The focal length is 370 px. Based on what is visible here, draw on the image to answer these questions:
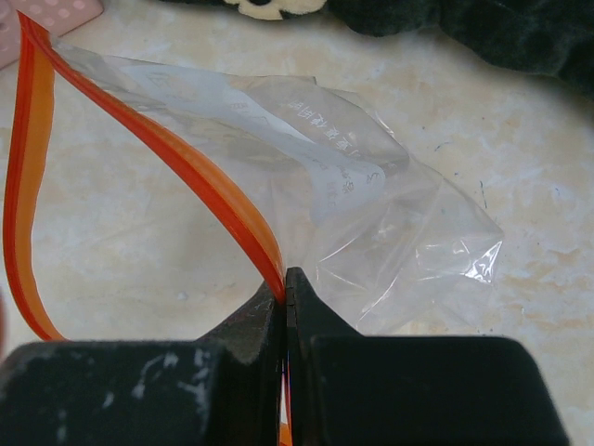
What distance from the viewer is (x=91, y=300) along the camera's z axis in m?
0.305

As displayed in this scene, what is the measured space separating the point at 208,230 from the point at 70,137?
151 mm

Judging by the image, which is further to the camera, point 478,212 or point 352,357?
point 478,212

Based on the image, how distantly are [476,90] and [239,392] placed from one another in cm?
35.8

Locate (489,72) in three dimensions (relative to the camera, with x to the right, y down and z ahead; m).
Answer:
(0.174, -0.139, 0.325)

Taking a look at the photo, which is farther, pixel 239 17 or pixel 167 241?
pixel 239 17

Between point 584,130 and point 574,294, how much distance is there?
0.145 metres

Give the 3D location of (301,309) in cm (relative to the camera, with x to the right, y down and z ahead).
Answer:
(0.1, 2.2, 9.7)

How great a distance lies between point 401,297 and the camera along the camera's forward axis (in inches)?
12.51

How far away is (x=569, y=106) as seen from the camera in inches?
12.68

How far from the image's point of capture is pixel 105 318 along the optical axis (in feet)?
0.995

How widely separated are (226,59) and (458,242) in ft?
0.859

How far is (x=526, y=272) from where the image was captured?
0.308 meters

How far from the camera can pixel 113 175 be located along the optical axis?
31.6 cm

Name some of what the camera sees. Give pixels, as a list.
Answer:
- clear zip-top bag (371, 223)

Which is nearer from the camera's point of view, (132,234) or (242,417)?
(242,417)

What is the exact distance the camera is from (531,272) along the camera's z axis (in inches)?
12.11

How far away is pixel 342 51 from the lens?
12.89 inches
